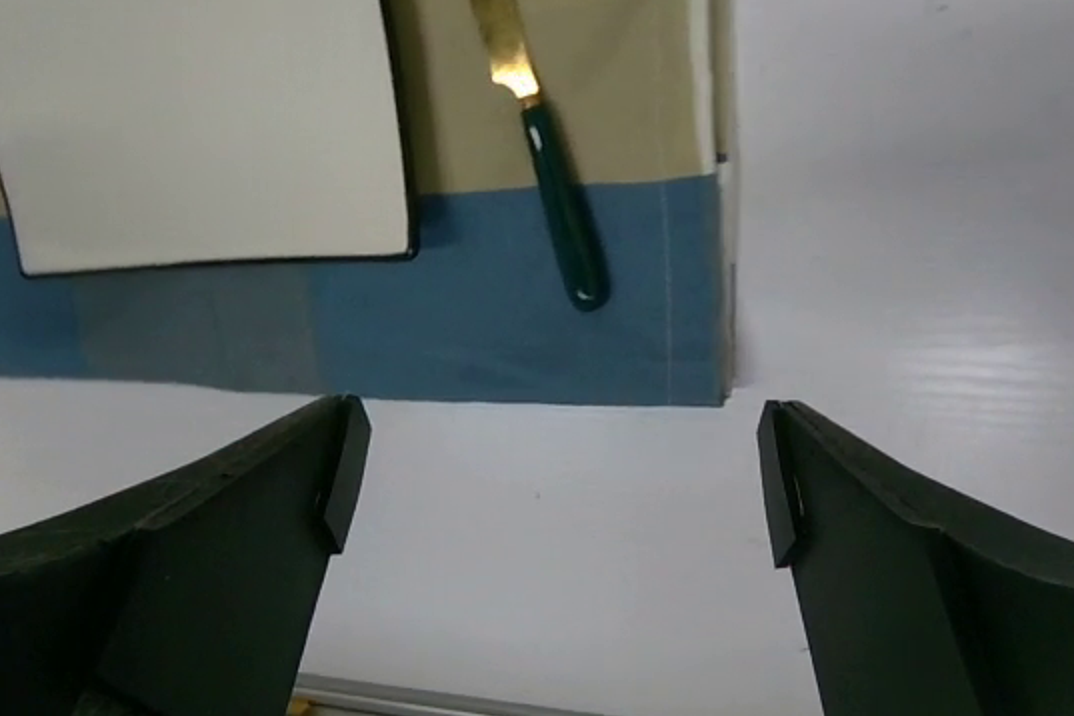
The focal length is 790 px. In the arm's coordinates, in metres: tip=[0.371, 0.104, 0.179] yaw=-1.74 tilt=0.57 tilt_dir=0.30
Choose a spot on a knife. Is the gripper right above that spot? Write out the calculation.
Knife: pixel (575, 239)
Going straight down, the gripper lands at: (696, 216)
Gap right in the image ≈ -0.046 m
Gap up in the image ≈ -0.011 m
Image right, in the arm's axes = (cos(yaw), sin(yaw)) = (cos(-1.74), sin(-1.74)) = (-0.168, -0.986)
Image up, in the arm's axes = (-sin(yaw), cos(yaw)) = (0.986, -0.168)
Move = gap right * image right + gap up * image up = -0.046 * (-0.168, -0.986) + (-0.011) * (0.986, -0.168) = (-0.003, 0.047) m
New position = tip + move = (0.371, 0.104) + (-0.003, 0.047) = (0.368, 0.151) m
Distance to move = sqrt((-0.003)^2 + 0.047^2) = 0.047 m
Lined up (within 0.02 m)? 0.047 >= 0.02, so no
